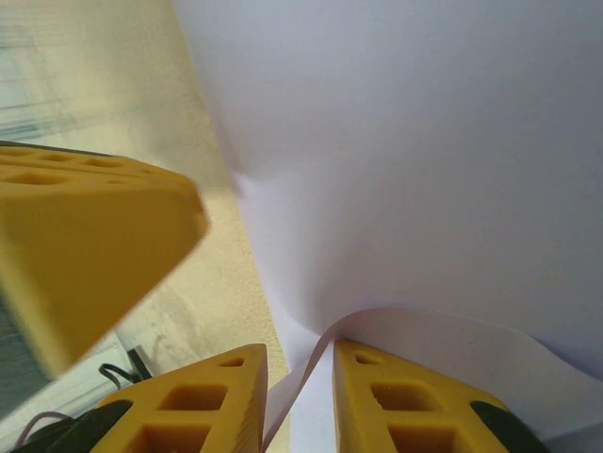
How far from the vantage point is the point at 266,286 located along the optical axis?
11.8 cm

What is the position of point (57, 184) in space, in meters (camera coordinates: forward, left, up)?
(0.069, 0.045, 0.007)

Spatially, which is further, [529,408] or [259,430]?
[259,430]

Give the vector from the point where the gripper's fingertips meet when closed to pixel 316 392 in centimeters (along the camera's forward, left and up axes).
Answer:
(2.1, -0.4, -1.8)

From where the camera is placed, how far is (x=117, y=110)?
0.18 metres

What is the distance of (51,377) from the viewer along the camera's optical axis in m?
0.07

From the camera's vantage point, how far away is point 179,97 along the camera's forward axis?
0.393 feet

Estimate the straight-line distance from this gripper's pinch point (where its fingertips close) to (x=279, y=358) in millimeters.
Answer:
39

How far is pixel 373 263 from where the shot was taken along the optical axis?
0.08 meters

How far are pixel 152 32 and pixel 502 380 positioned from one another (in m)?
0.13

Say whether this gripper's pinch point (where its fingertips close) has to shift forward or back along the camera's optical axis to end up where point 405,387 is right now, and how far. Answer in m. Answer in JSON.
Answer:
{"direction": "back", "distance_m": 0.022}

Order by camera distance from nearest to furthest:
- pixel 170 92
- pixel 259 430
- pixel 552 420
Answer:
pixel 552 420, pixel 259 430, pixel 170 92

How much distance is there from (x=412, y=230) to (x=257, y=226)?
54 millimetres

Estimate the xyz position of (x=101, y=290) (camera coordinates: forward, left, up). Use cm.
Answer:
(7.0, 3.8, -1.3)

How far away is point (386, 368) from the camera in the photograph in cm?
7.6

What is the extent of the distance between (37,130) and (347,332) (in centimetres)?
58.0

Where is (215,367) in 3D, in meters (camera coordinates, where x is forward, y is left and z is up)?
(0.076, 0.017, -0.029)

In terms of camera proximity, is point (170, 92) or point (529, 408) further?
point (170, 92)

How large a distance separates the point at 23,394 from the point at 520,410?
0.09 m

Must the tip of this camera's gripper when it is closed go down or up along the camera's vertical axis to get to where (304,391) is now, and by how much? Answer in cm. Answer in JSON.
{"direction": "down", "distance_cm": 2.0}

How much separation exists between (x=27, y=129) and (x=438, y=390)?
2.004 ft

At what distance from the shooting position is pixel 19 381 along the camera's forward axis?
65 mm

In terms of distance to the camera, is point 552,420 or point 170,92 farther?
point 170,92

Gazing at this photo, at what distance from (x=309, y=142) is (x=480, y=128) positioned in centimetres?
3.6

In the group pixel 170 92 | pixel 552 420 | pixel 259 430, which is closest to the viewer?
pixel 552 420

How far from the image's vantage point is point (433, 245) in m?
0.06

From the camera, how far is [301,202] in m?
0.09
